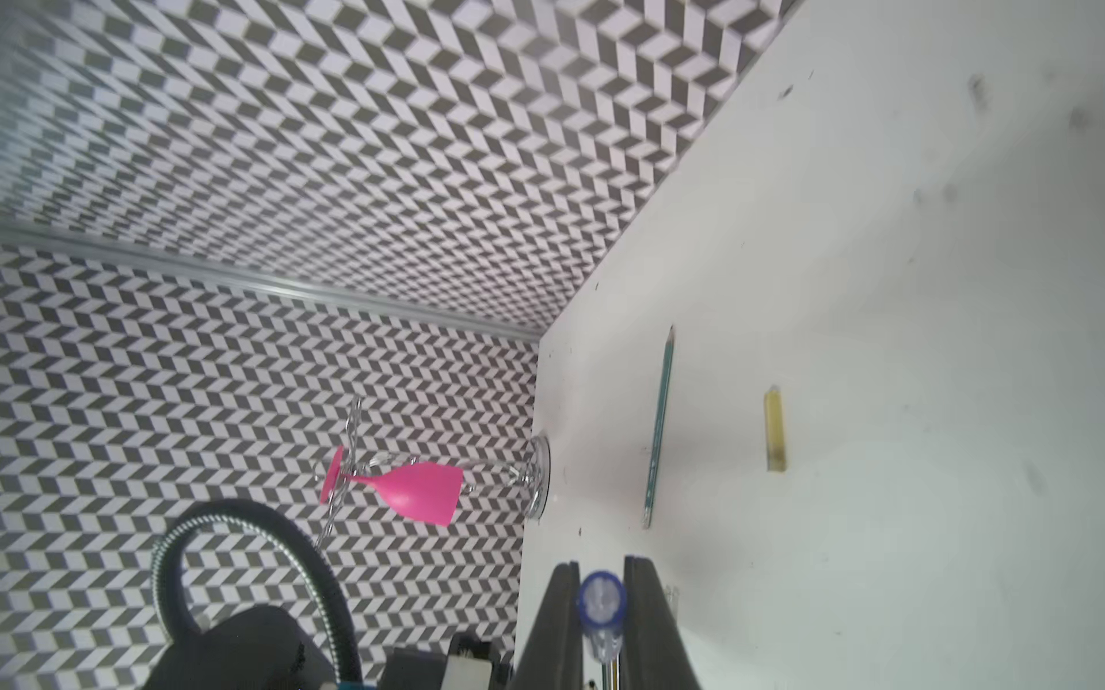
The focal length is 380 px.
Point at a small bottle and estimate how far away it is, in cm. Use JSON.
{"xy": [600, 602], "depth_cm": 7.6}
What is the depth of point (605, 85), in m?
0.376
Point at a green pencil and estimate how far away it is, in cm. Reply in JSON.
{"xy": [669, 348], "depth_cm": 36.1}
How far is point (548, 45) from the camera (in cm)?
34.5
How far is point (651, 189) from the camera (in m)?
0.484
